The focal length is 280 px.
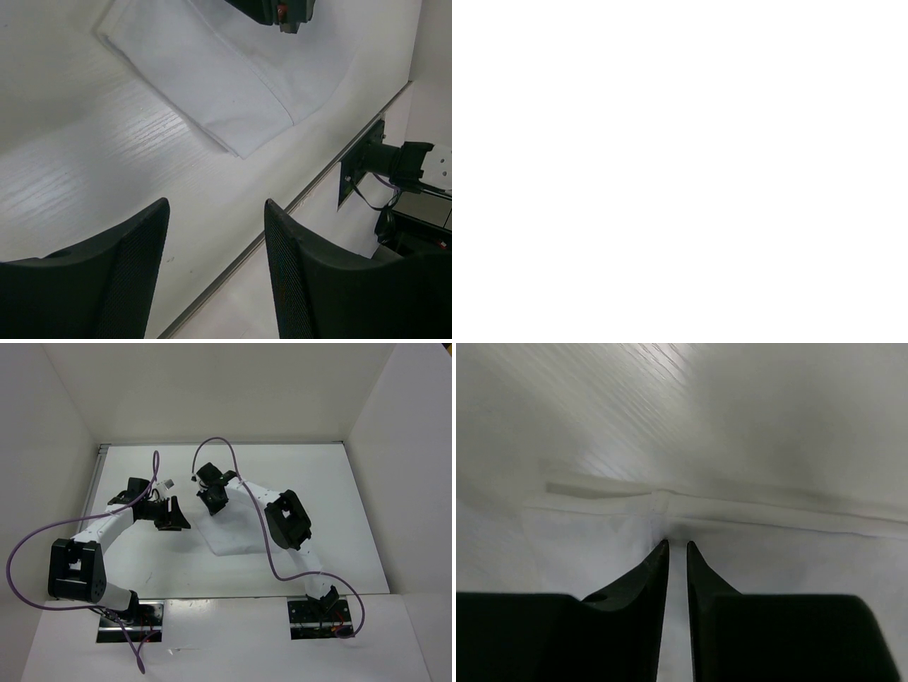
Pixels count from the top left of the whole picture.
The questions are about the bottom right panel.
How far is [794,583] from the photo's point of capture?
0.16m

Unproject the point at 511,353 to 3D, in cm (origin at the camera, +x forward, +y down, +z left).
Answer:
(12.0, -6.8, 7.7)

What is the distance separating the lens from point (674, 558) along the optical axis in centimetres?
15.8

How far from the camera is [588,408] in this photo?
0.417 ft

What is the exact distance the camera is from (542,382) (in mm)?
124

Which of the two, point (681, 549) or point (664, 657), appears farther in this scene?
point (664, 657)

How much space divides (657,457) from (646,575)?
6.2 cm

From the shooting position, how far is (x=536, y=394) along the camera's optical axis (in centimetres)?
12.6

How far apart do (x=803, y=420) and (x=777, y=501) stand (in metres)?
0.04

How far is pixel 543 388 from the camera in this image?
0.12m

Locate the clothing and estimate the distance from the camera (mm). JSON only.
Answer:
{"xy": [781, 555], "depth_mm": 153}

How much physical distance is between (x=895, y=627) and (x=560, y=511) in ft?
0.69

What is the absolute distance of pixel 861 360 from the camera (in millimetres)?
110

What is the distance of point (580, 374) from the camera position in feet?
0.40

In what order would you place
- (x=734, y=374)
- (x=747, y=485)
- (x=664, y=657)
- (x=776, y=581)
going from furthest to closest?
(x=664, y=657)
(x=776, y=581)
(x=747, y=485)
(x=734, y=374)

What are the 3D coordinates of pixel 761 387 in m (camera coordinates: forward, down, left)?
(0.117, -0.052, -0.031)

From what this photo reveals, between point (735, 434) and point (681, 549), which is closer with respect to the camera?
point (735, 434)

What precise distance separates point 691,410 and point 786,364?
4.3cm
